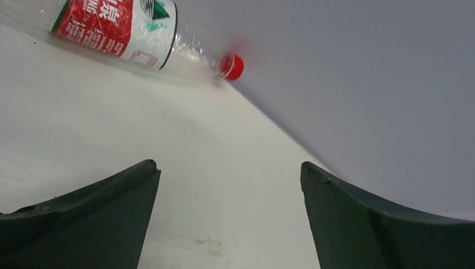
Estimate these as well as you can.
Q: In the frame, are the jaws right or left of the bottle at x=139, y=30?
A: Right.
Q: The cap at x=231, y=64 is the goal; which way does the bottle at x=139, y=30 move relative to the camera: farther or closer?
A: Farther.
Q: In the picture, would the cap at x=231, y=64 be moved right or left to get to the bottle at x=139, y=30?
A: Left.
